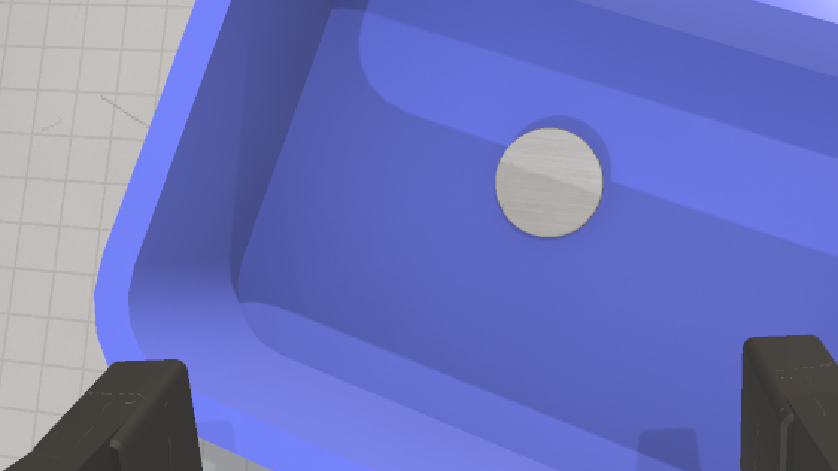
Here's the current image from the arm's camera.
how much do i slide the jaws over and up or down so they're lined up on the coin at (549, 182)
I need it in centimeters. Positive means right and down. [1.1, -1.0]
How far should you strafe to line up with the tray at (703, 237) in centimeters? Positive means right. 4.1
How far should I advance the hand so its fingertips are level with the coin at (549, 182) in centimeters? 6.5
Must the end effector translate rightward to align with the spot at pixel (680, 391)? Yes or no? yes
In gripper coordinates, how is the spot at pixel (325, 432) offset from the fingertips in centimeters? Use signs: + is right and down and forward. [-2.6, 2.2, 3.1]
How far does the TCP still need to travel forward to reach the level of the tray at (703, 237) in centimeters? 5.8
How far must the jaws travel forward to reach the level of the spot at pixel (680, 391) in centimeters? 4.9
